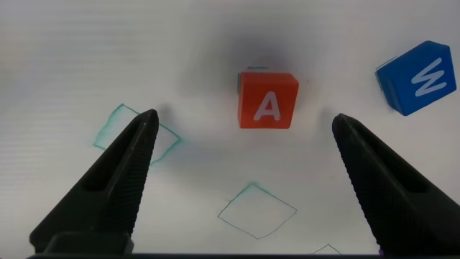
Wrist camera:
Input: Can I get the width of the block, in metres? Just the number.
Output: 0.031
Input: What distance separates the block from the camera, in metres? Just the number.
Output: 0.125
